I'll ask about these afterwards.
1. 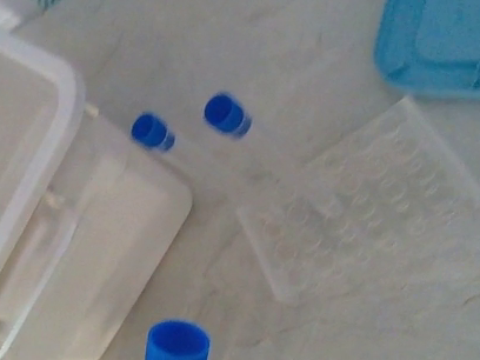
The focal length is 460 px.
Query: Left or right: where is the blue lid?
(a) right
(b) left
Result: a
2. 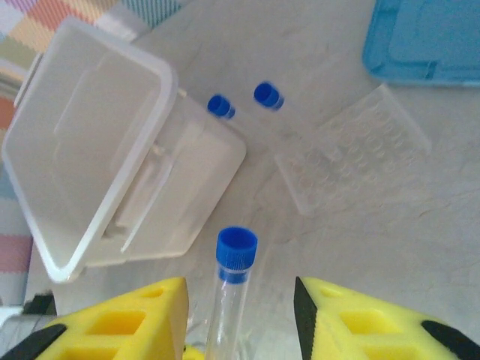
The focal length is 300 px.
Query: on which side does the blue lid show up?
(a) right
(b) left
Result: a
